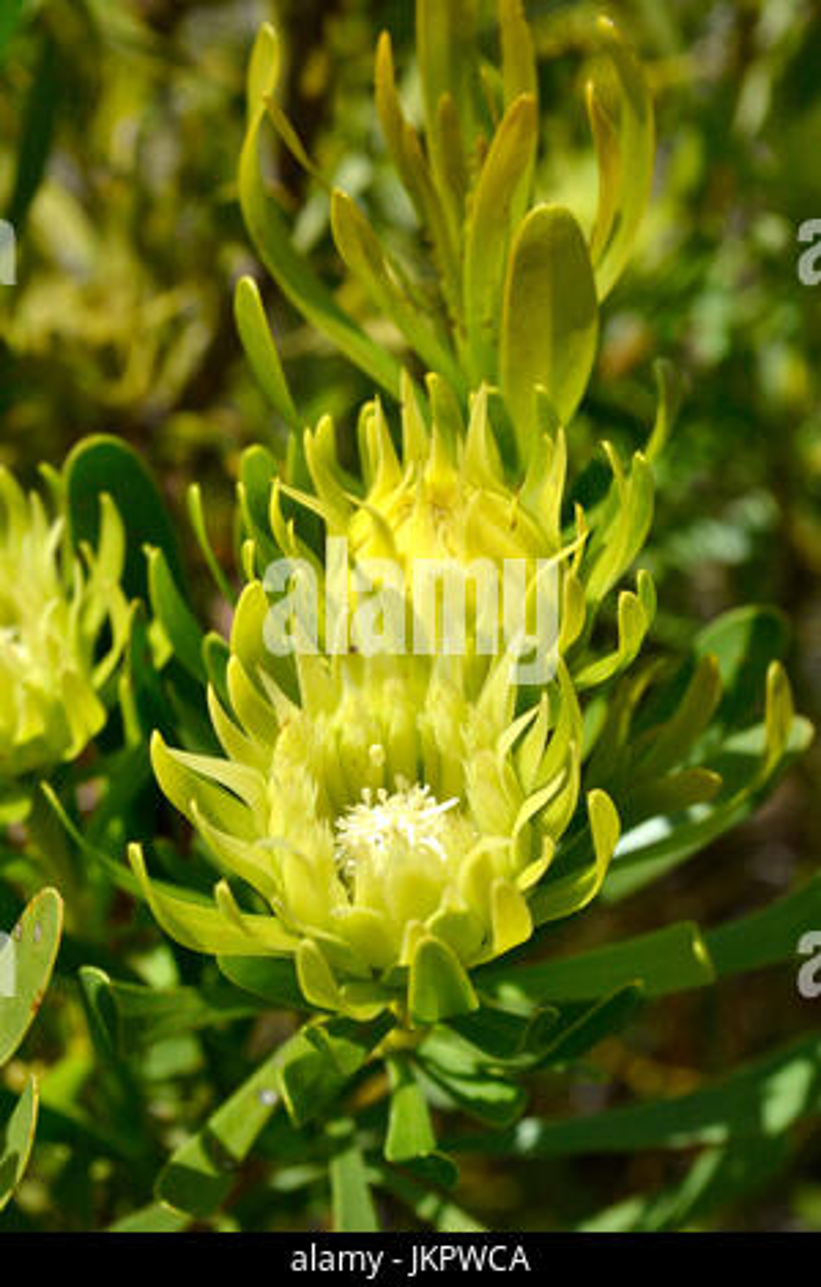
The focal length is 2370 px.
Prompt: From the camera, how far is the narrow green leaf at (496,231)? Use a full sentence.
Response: From where the picture was taken, the narrow green leaf at (496,231) is about 26.2 centimeters away.

